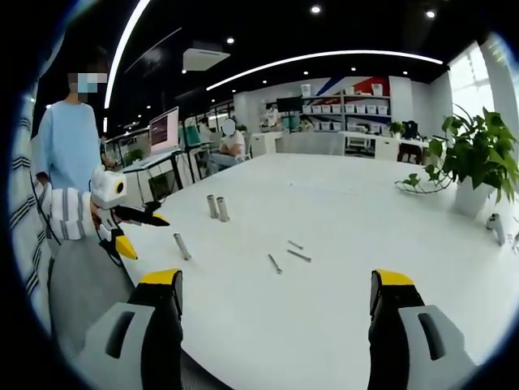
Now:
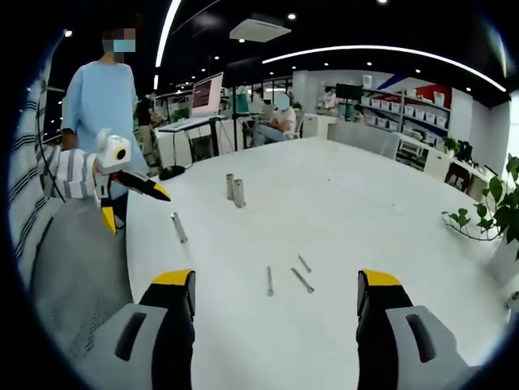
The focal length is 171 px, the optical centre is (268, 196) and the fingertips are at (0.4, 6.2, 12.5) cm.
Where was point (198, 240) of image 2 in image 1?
[200, 254]
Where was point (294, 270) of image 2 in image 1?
[290, 251]
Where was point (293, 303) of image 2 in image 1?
[300, 273]
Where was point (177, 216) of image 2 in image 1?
[179, 236]
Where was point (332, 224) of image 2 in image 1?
[306, 214]
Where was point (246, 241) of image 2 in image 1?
[242, 243]
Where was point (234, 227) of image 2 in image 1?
[228, 236]
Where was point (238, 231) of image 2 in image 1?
[232, 238]
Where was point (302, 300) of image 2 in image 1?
[305, 271]
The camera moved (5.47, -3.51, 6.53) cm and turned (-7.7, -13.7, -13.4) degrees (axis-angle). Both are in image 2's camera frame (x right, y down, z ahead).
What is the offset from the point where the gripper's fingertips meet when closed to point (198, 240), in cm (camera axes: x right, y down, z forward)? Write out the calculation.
In image 1: (200, 254)
Lens distortion: small
With the camera's turn undone = (200, 254) rotated by (7.7, 13.7, 13.4) degrees = (237, 215)
Disparity in x = 237 - 198 = 39 px
Pixels from centre = 237 - 268 = -31 px
Depth = (focal length × move right - pixels from centre × move ahead) / disparity = (171 × 5.47 - (-31) × 6.53) / 39 = (935.37 - (-202.43)) / 39 = 1137.8 / 39 = 29.2 cm
Right of the camera ≈ -13.1 cm
Down from the camera ≈ 8.1 cm
Offset = (right, down, depth) - fingertips = (-13.1, 8.1, 29.2) - (0.4, 6.2, 12.5) = (-13.5, 1.9, 16.7) cm
Between the fingers? no
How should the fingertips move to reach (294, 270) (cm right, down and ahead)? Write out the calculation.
In image 1: (290, 251)
Lens distortion: too large to triangulate
Depth by eye ≈ 24.3 cm
Right of the camera ≈ 4.0 cm
Down from the camera ≈ 11.3 cm
Offset = (right, down, depth) - fingertips = (4.0, 11.3, 24.3) - (0.4, 6.2, 12.5) = (3.6, 5.1, 11.8) cm
Between the fingers? no
